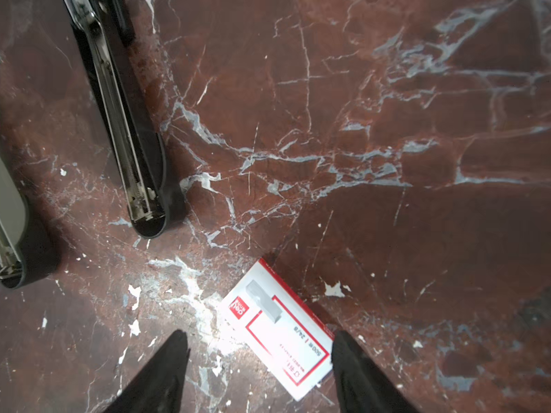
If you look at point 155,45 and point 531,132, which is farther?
point 155,45

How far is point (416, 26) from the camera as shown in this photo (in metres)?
0.14

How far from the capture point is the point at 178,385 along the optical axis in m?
0.08

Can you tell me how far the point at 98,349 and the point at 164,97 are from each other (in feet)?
0.60

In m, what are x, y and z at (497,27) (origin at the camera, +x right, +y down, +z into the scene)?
(0.120, -0.092, 0.138)

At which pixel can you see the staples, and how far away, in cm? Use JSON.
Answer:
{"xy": [276, 330], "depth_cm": 13.9}

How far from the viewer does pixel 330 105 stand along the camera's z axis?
14.8 centimetres

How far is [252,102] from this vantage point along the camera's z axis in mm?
155

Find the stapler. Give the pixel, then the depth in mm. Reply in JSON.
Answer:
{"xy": [135, 149], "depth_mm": 134}

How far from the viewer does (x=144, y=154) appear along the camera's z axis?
0.14 metres

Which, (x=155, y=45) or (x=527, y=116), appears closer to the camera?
(x=527, y=116)

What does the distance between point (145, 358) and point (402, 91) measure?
0.773ft

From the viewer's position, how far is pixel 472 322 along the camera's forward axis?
5.34 inches

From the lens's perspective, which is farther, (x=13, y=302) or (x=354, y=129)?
(x=13, y=302)

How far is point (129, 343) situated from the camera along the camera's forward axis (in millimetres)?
161

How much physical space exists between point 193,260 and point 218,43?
141 millimetres

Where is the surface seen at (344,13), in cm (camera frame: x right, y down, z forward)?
(4.2, -11.2, 14.9)

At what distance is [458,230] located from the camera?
0.14 metres

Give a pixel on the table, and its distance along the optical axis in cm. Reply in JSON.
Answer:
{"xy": [399, 179], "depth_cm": 14.2}

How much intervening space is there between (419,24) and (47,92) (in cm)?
27.3
